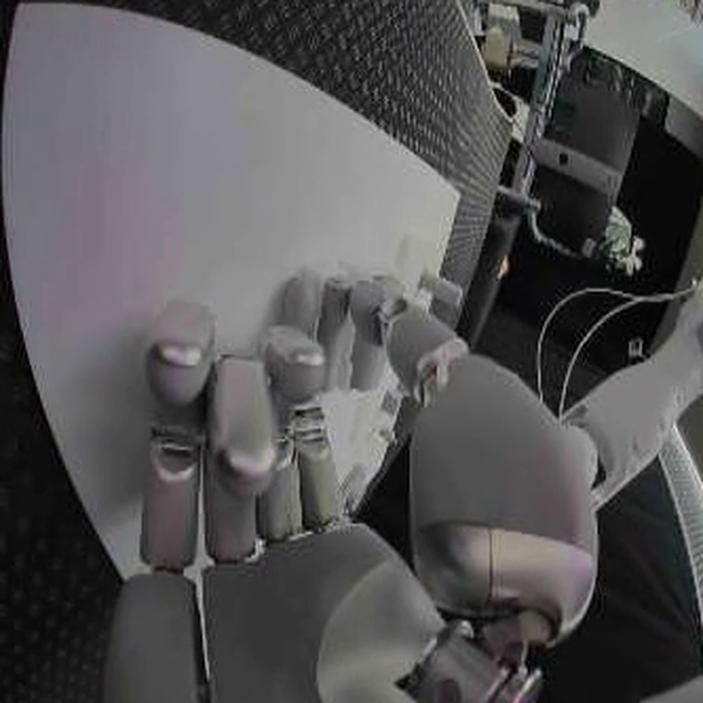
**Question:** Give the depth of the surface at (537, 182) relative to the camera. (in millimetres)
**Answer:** approx. 947 millimetres

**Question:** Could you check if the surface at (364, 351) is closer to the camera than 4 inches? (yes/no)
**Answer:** no

